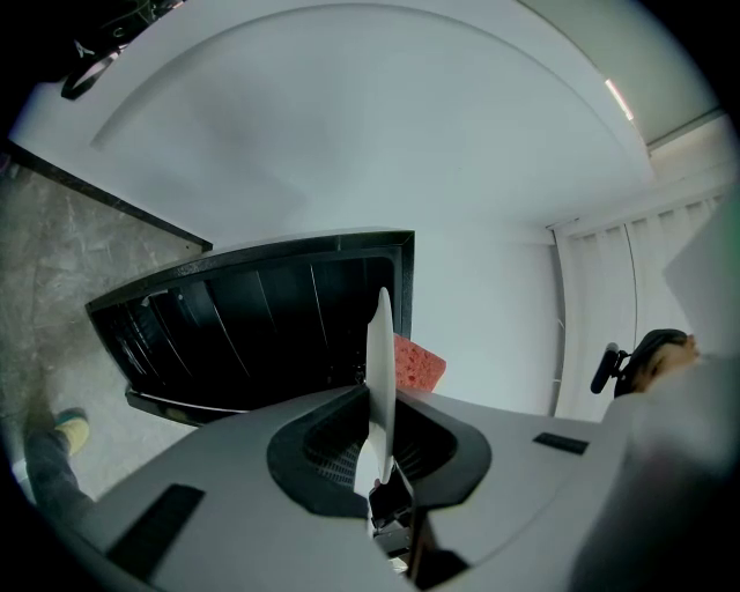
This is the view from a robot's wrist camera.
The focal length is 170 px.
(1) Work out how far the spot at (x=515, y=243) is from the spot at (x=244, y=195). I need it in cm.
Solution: approximately 167.9 centimeters
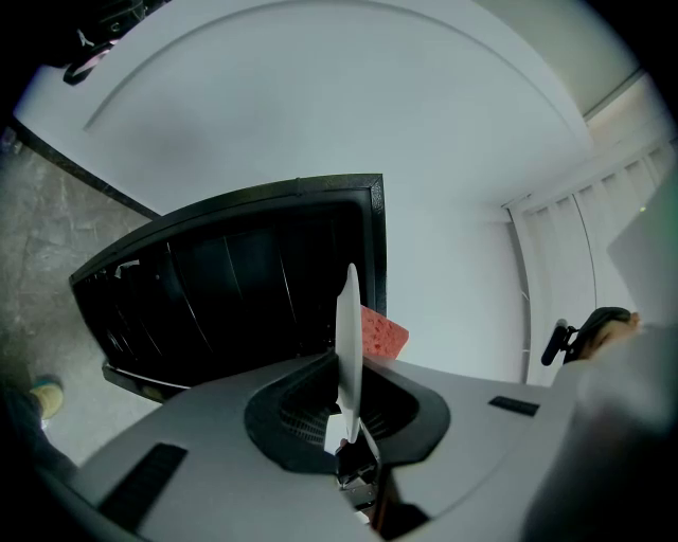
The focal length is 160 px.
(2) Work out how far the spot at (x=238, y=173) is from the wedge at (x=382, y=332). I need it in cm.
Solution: approximately 75.3 centimeters
